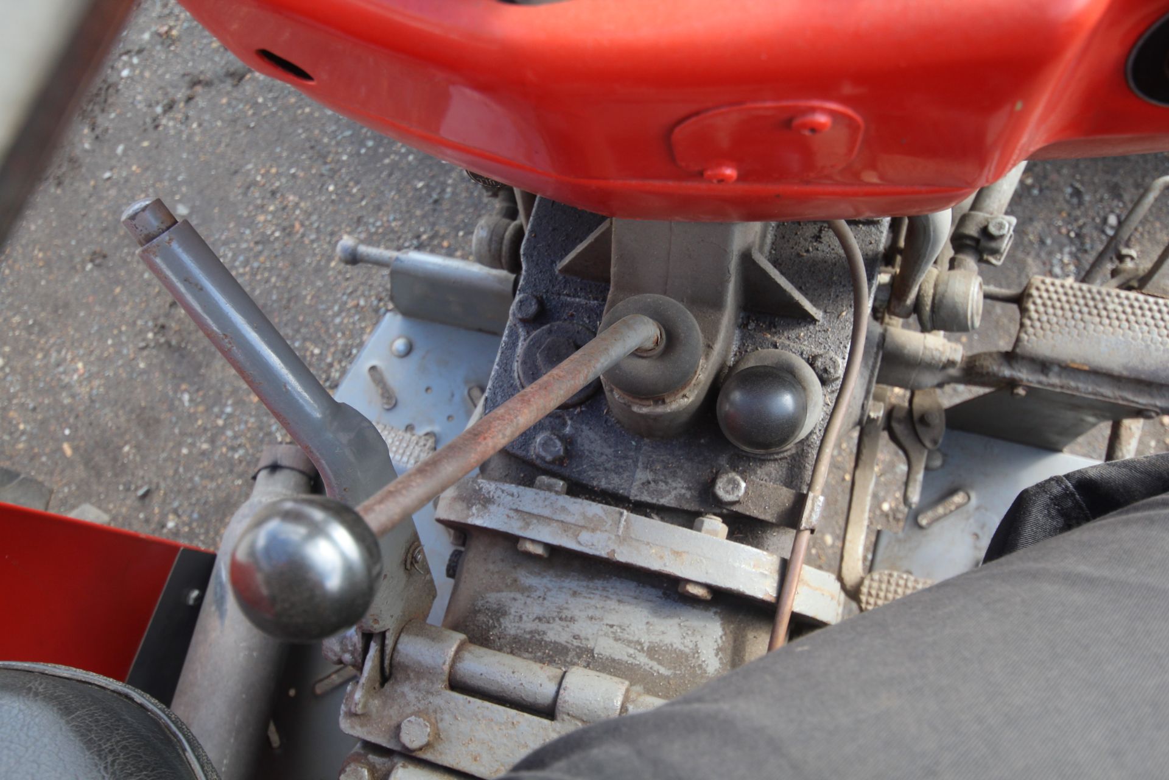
**The length of the nut and bolt at 710,531 is what?**
Estimated 0.055 m.

**How far are the rusty metal rod at 830,434 and the nut and bolt at 710,531 from each other?**
Looks like 0.104 m.

**Set the gripper width for the long metal lever rod at 508,422: how wide is it?**
Just about 0.015 m.

**More than 0.039 m wide: is that true of the nut and bolt at 710,531?**
no

**what length is the metal bracket at 636,543**
I'd guess 0.259 m.

**the rusty metal rod at 830,434 how wide**
Close to 0.007 m.

**Please determine how far apart the long metal lever rod at 508,422 and the metal bracket at 636,543 are.**
About 0.218 m, straight-line.

